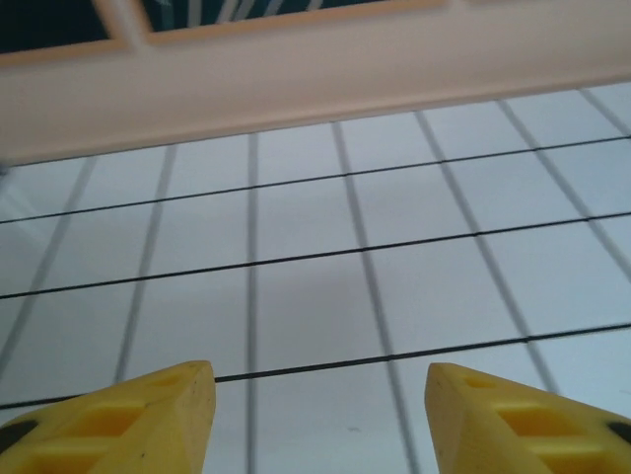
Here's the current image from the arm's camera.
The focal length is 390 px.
Q1. How far does the spot at pixel <240, 306> lie from the point of view of this shot? No need to be exact. Say it as you would aloud.
A1. Thirty-two centimetres

Q2. What distance separates the spot at pixel <80, 250> from the camera? No need to be exact. Say it as you would aloud.
A2. Thirty-eight centimetres

Q3. camera to the spot at pixel <86, 55> longer than camera to the spot at pixel <488, 355>? Yes or no?
A3. Yes

Q4. Please determine how far apart the spot at pixel <317, 424> and the spot at pixel <249, 44> are. No need to be exact. Say it as you would aloud.
A4. Thirty-nine centimetres

Q5. Does the spot at pixel <218, 381> fall at a range of less than 18 centimetres from the camera? Yes or no?
A5. No

Q6. Please report the distance between the lens and the spot at pixel <249, 44>. No need to be exact. Say it as you would aloud.
A6. Forty-four centimetres

Q7. Check whether the distance from the camera to the spot at pixel <317, 424> exceeds 50 centimetres. Yes or no?
A7. No

